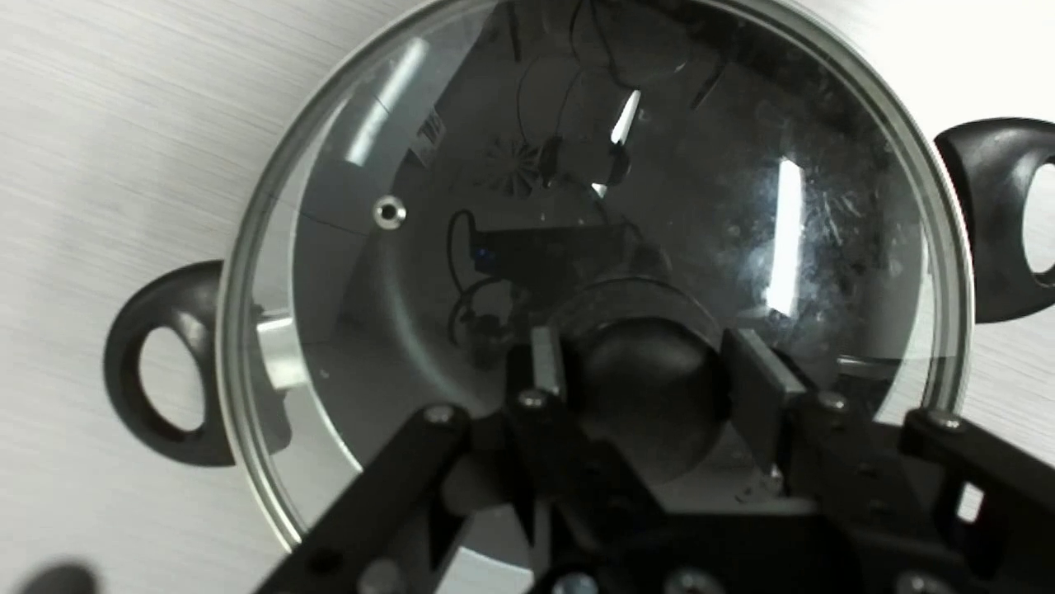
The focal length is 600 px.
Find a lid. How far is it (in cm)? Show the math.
Position in the image: (580, 166)
Endpoints: (224, 302), (933, 157)
Size in pixels = √((933 − 224)² + (302 − 157)²) = 724 px
Physical size ≈ 24.6 cm
Distance from the camera = focal length × physical size / size in pixels = 600 × 24.6 / 724 = 20.4 cm
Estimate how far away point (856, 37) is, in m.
0.322
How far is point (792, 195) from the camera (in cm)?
21.1
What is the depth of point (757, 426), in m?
0.147
